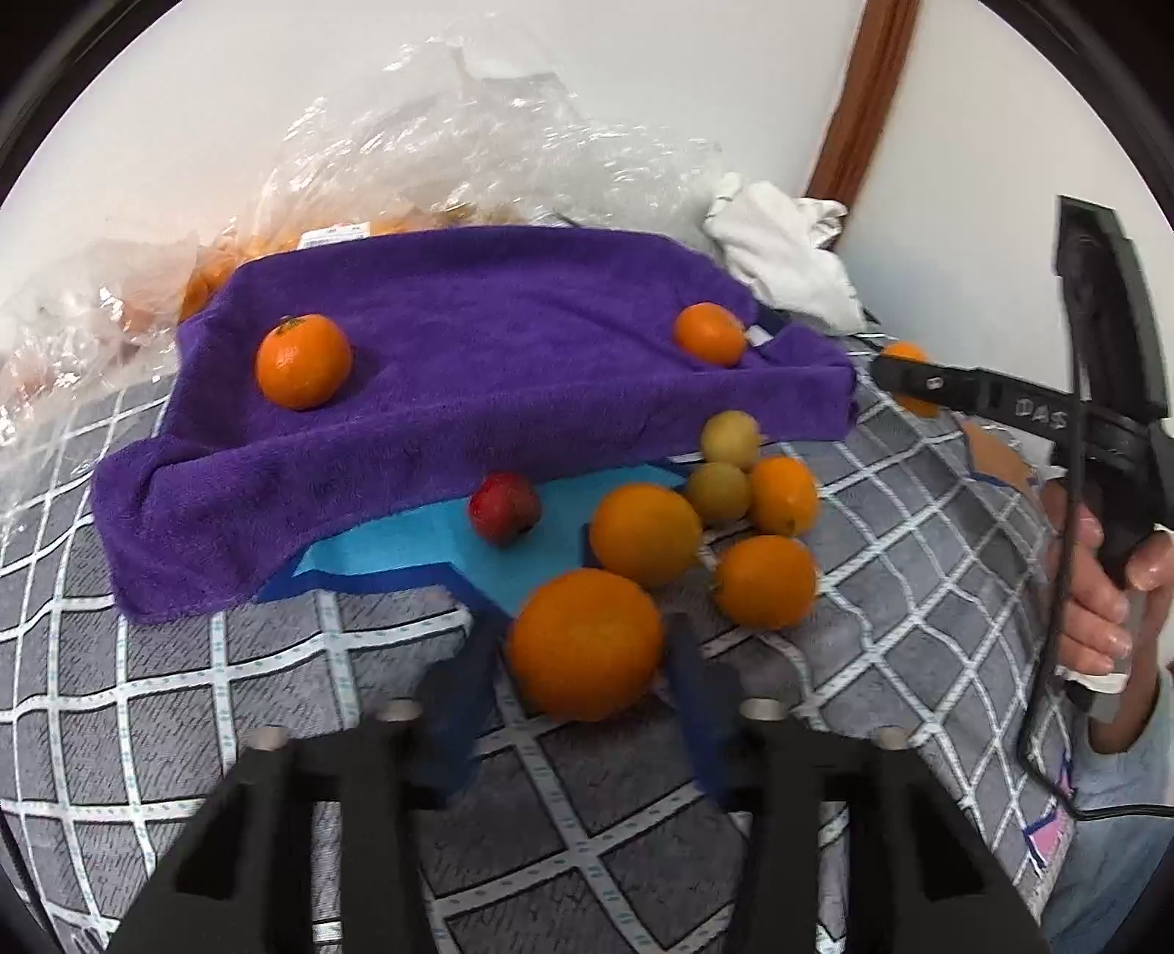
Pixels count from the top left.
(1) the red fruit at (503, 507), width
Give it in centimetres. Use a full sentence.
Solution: The true width of the red fruit at (503, 507) is 2.3 centimetres.
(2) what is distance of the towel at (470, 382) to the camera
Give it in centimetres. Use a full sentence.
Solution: From the viewpoint of this photo, the towel at (470, 382) is 19.7 centimetres away.
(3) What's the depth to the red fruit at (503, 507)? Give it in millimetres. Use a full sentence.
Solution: The red fruit at (503, 507) has a depth from the camera of 137 millimetres.
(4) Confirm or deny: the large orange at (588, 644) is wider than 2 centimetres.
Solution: yes
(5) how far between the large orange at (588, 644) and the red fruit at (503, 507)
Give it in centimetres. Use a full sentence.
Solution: Going straight from the large orange at (588, 644) to the red fruit at (503, 507) covers 5.5 centimetres.
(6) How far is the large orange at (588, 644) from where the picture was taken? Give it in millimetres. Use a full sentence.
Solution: Looking through the camera, the large orange at (588, 644) is about 98 millimetres away.
